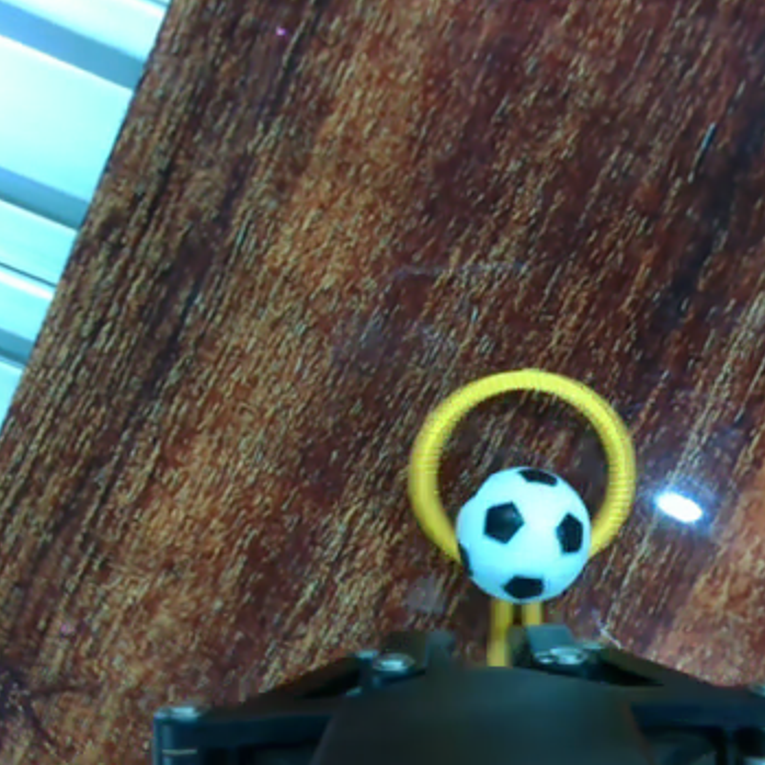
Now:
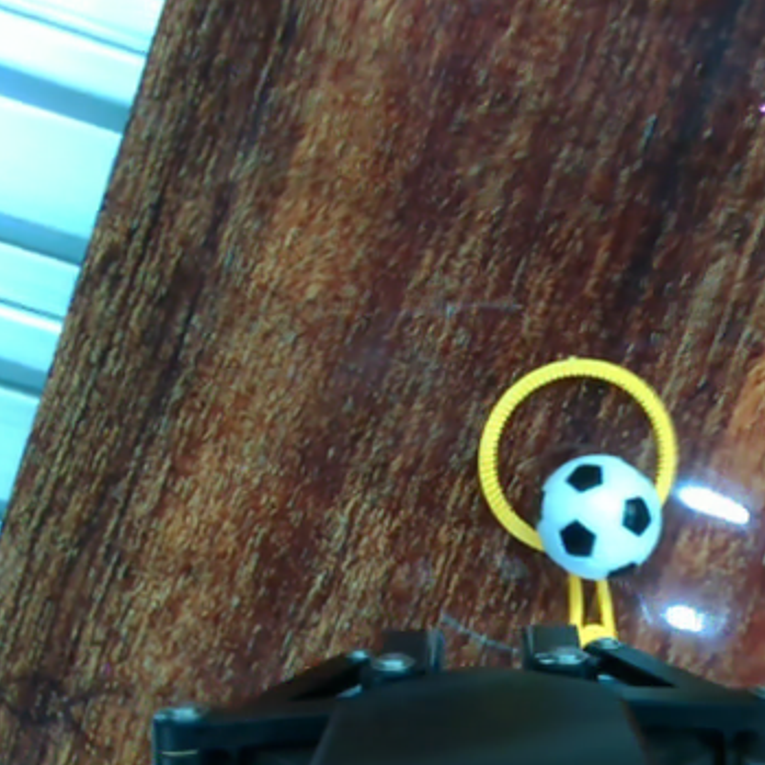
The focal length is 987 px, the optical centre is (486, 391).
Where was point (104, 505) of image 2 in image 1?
[83, 490]
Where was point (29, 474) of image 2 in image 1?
[6, 450]
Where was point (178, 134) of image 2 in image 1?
[195, 97]
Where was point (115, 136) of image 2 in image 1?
[126, 92]
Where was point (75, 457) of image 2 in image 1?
[57, 435]
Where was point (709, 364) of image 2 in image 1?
[748, 398]
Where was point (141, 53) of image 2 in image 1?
[161, 4]
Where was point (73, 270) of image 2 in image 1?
[68, 234]
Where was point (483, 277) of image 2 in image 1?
[514, 282]
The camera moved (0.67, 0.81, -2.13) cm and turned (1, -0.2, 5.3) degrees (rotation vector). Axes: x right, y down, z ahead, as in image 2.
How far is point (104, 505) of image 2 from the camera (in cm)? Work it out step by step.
In image 1: (83, 490)
Lens distortion: small
With the camera's turn undone = (83, 490) rotated by (-1, 0.2, -5.3) degrees = (98, 544)
Parallax in y = 544 - 505 = 39 px
Pixels from centre = 544 - 391 = 153 px
Depth = (focal length · move down - pixels from centre · move ahead) / parallax = (987 · 0.81 - 153 · (-2.13)) / 39 = (799.47 - (-325.89)) / 39 = 1125.36 / 39 = 28.9 cm
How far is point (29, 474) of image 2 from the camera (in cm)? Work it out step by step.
In image 1: (6, 450)
Lens distortion: small
With the camera's turn undone = (6, 450) rotated by (-1, 0.2, -5.3) degrees = (18, 511)
Parallax in y = 511 - 474 = 37 px
Pixels from centre = 511 - 391 = 120 px
Depth = (focal length · move down - pixels from centre · move ahead) / parallax = (987 · 0.81 - 120 · (-2.13)) / 37 = (799.47 - (-255.6)) / 37 = 1055.07 / 37 = 28.5 cm
